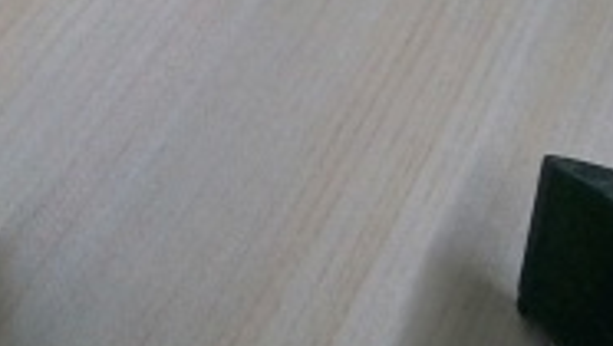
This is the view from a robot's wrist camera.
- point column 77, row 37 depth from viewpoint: 0.119 metres
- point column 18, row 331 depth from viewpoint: 0.096 metres
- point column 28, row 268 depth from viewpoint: 0.100 metres
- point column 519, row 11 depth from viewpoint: 0.135 metres
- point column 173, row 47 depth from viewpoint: 0.121 metres
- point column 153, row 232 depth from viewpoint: 0.105 metres
